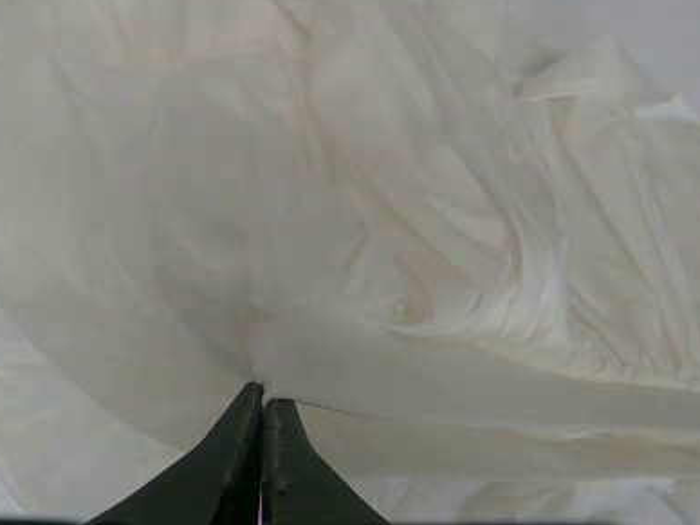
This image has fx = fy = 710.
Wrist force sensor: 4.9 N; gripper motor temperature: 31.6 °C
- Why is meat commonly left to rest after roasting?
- Resting allows the meat to retain more of its juices when it is carved.
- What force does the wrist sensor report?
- 4.9 N
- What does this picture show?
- The picture shows the dark fingers of a gripper with their tips at a crumpled, off-white, fabric-like material.
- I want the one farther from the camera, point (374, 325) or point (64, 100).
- Point (374, 325)
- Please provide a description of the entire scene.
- Thin, pale off-white material, resembling fabric or a soft sheet, fills most of the view and is gathered into many folds and wrinkles. Two dark, tapered gripper fingers extend upward from the bottom edge, with their tips close together at the material. A plain pale area is visible in the upper right corner.
